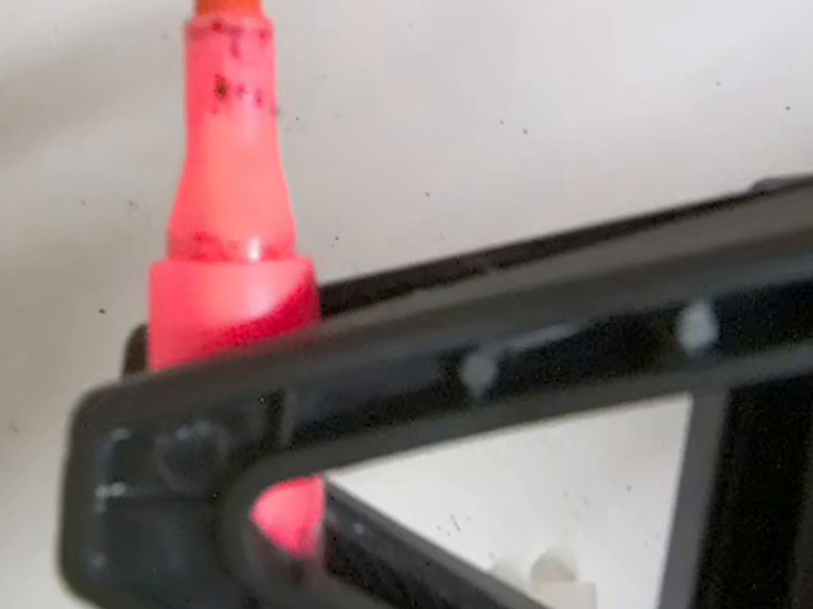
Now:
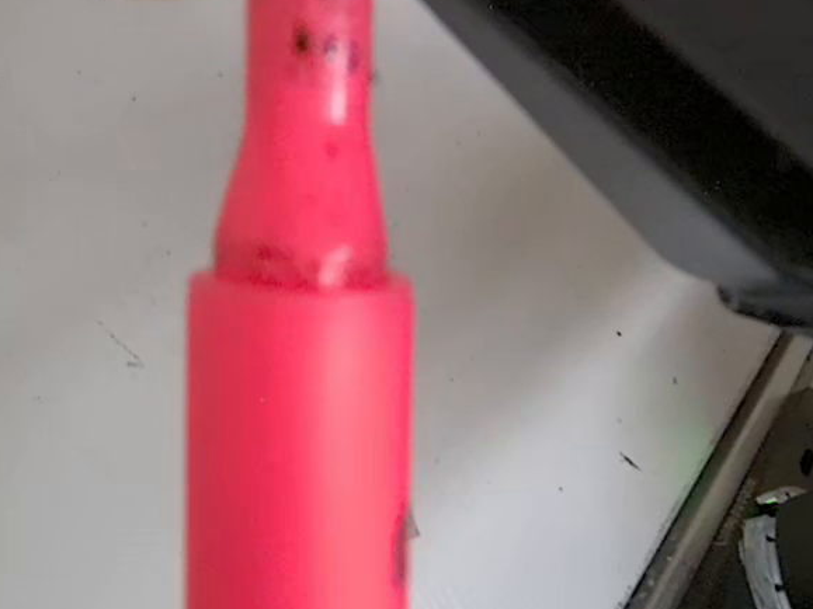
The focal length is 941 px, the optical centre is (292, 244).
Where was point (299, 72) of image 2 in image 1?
moved
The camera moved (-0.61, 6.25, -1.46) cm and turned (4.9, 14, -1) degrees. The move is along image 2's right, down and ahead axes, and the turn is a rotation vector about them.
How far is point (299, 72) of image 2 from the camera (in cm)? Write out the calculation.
Match in image 1: it moved, so can't triangulate
Depth ≈ 6.2 cm
